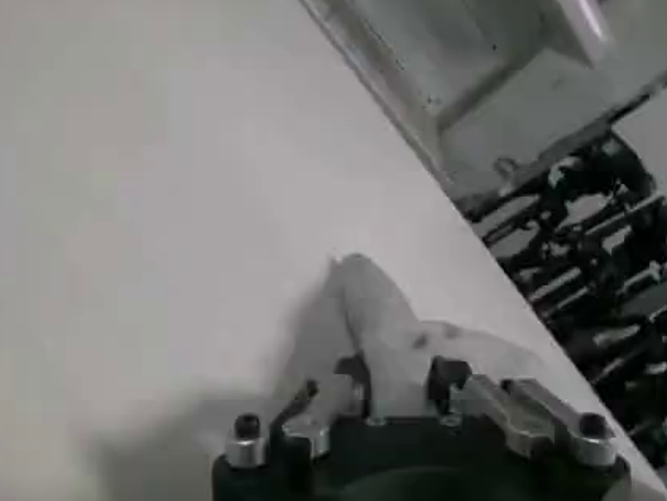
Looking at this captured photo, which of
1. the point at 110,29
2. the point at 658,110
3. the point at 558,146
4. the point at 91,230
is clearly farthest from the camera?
the point at 658,110

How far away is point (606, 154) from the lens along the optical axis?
1.07 meters

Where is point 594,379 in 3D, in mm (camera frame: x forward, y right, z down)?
(1300, 673, 332)

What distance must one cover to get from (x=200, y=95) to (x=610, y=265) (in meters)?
1.21

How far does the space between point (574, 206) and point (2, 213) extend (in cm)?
121.3

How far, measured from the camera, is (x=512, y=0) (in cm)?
113.3

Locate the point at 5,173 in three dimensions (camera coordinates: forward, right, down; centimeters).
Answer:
(15.0, -9.0, -2.1)

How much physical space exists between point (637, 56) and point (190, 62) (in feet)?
2.83

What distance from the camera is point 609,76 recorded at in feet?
2.81

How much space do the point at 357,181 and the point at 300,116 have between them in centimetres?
6.1

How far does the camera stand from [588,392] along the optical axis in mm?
660

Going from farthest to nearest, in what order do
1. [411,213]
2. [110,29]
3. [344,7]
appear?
[344,7] > [411,213] > [110,29]

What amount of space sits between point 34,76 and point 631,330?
154.7cm

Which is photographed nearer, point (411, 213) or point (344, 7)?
point (411, 213)

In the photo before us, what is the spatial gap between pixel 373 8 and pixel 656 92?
652mm

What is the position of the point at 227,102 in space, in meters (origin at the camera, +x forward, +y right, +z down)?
(0.278, -0.055, -0.078)

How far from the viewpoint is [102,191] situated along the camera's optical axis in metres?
0.17

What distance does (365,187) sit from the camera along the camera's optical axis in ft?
1.27

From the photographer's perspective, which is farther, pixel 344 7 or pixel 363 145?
pixel 344 7

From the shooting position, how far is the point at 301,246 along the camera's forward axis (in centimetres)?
26.2

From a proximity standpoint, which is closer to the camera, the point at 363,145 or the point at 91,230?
the point at 91,230

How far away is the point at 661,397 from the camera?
1398 mm

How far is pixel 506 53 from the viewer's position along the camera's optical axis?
1189 millimetres
